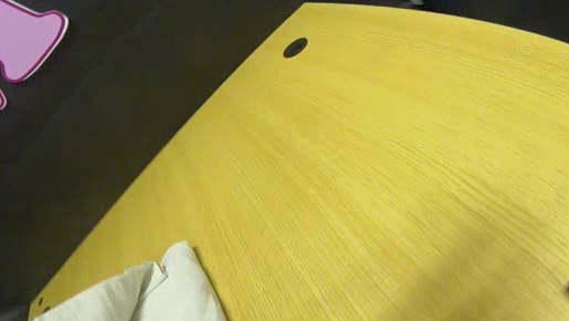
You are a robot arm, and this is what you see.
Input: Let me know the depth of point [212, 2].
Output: Point [212, 2] sits about 0.67 m away.
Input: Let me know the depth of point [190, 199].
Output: Point [190, 199] sits about 0.55 m away.
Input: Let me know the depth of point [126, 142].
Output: Point [126, 142] sits about 0.71 m away.
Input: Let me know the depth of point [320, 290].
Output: Point [320, 290] sits about 0.30 m away.
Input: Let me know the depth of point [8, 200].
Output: Point [8, 200] sits about 0.59 m away.
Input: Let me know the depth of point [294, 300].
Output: Point [294, 300] sits about 0.31 m away.
